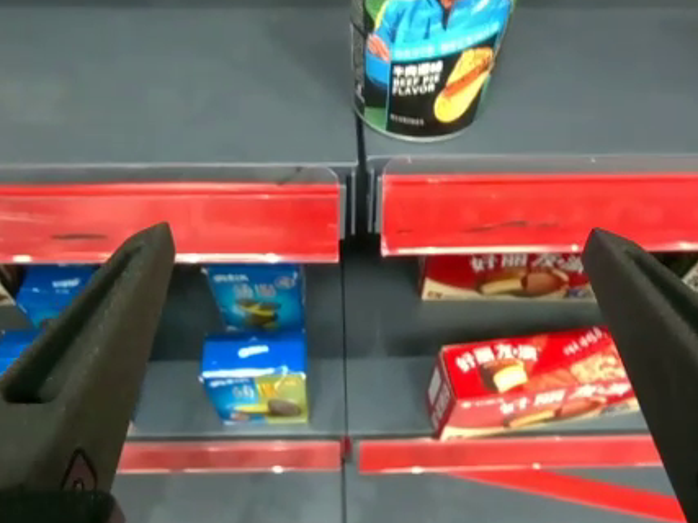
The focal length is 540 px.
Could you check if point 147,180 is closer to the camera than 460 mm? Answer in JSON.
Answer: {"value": true}
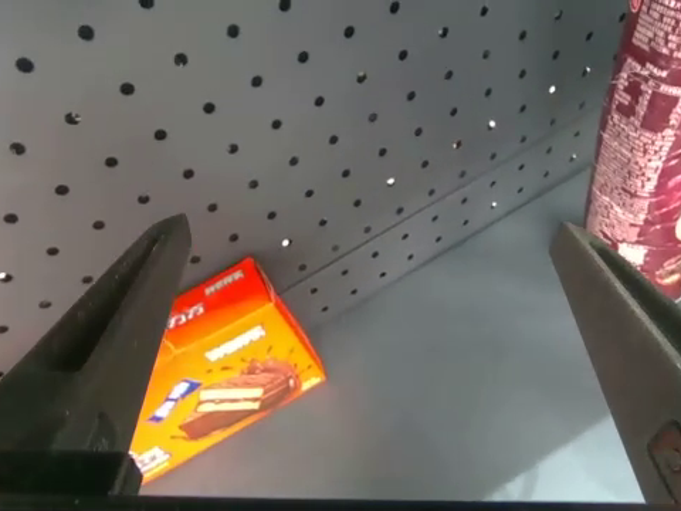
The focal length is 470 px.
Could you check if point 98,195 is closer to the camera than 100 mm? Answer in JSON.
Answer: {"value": false}
